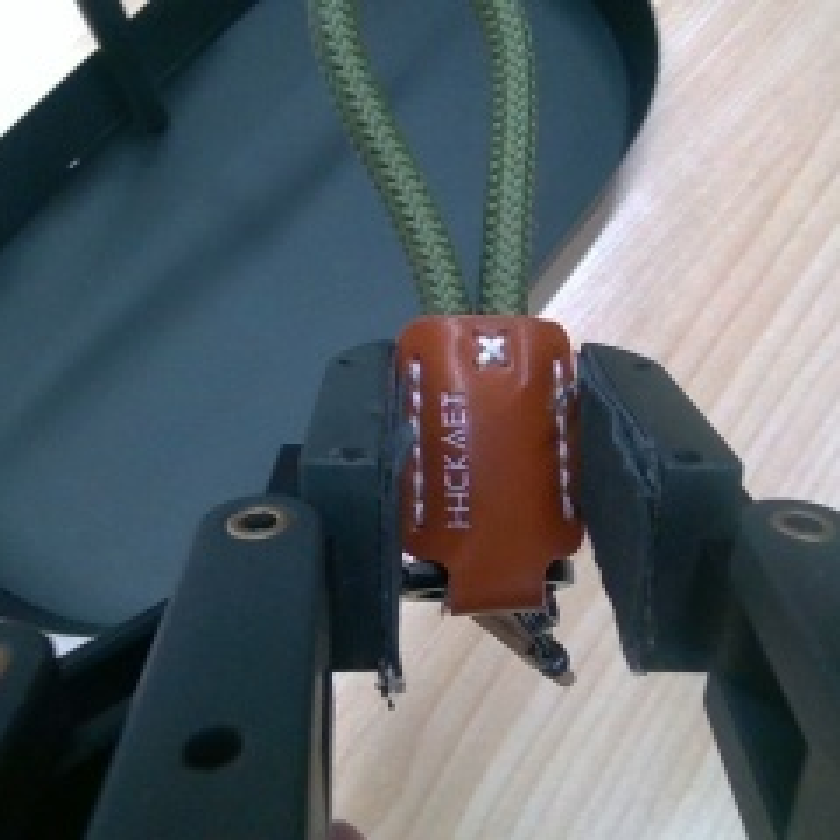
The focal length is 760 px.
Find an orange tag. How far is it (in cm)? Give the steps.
Location: (484, 362)
Opposite edges: (485, 318), (496, 612)
Size in the image = sqrt((496 - 485)^2 + (612 - 318)^2) = 294 px
True size: about 3.7 cm
Depth = focal length * true size / size in the image = 760 * 3.7 / 294 = 9.6 cm
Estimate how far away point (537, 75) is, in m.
0.283
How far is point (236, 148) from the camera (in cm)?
26.8
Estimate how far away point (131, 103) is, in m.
0.253
